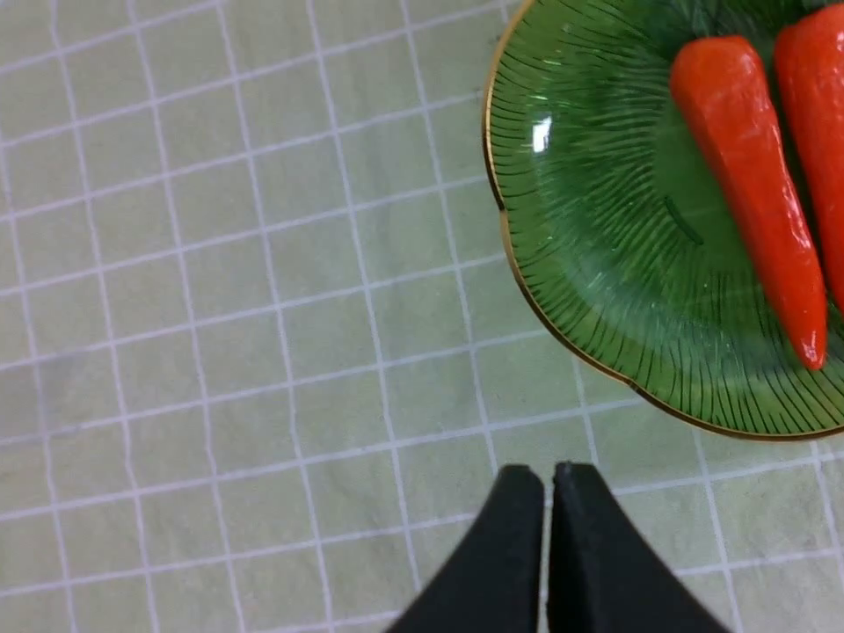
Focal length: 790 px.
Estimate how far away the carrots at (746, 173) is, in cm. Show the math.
Real span: about 14.1 cm
Edge pixels: (704, 39), (806, 366)
Apparent span = sqrt((806 - 704)^2 + (366 - 39)^2) = 343 px
Depth = focal length * real span / apparent span = 790 * 14.1 / 343 = 32.5 cm
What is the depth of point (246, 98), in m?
0.406
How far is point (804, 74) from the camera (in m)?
0.317
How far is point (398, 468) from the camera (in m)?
0.384
